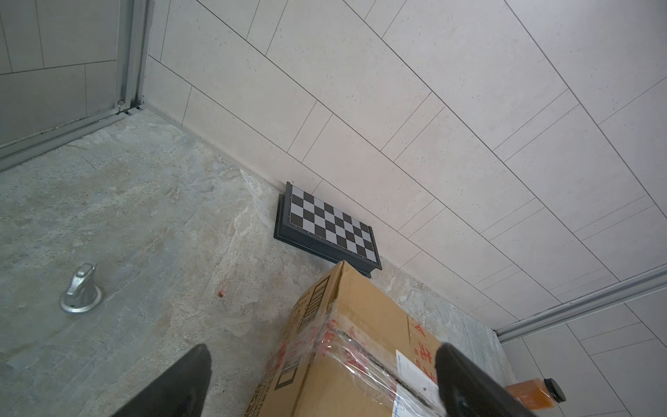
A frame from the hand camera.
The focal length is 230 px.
How much lateral travel brings the tool tip in line with the checkered board case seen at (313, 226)? Answer in inches. Count right as positive. -0.4
What's the camera's distance to the checkered board case? Answer in inches. 18.2
